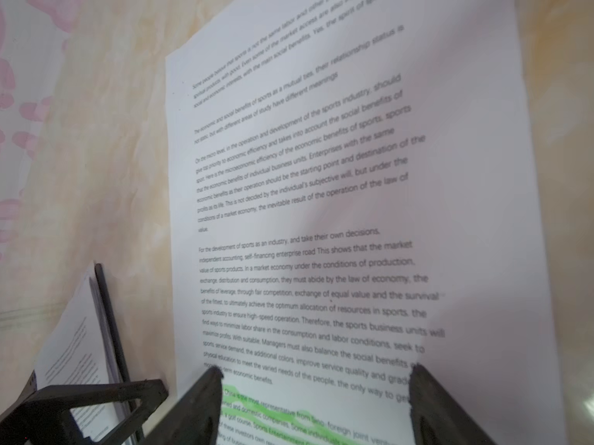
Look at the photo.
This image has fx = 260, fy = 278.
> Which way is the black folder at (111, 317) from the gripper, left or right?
left
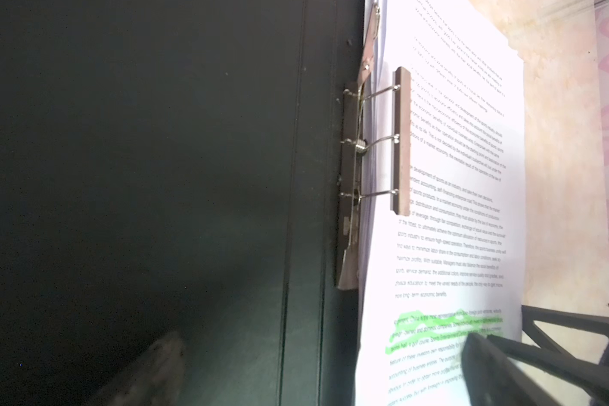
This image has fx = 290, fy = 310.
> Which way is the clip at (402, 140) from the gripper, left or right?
right
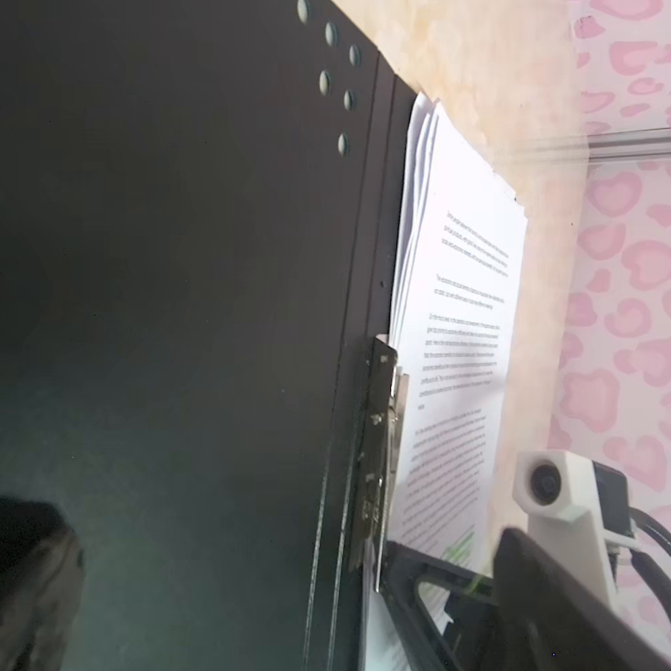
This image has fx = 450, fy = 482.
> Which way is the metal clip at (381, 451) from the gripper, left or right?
right
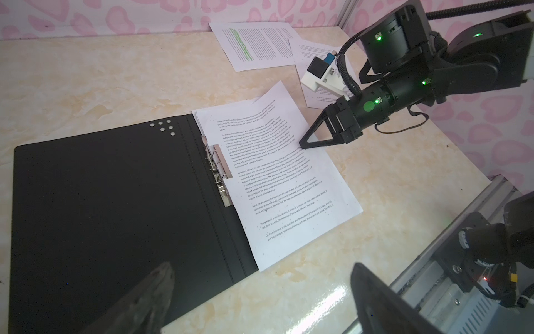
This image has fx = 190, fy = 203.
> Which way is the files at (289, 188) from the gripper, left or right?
right
